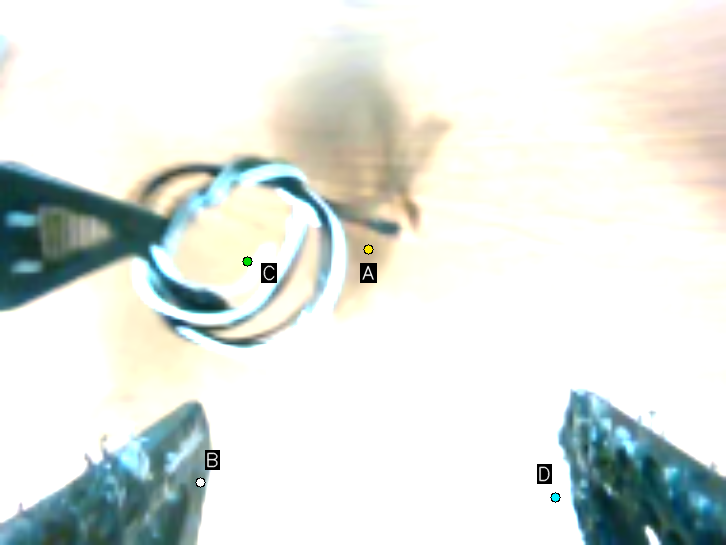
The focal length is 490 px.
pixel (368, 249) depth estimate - 15.9 inches
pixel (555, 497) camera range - 11.7 inches
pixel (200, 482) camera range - 4.0 inches
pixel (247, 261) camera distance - 18.5 inches
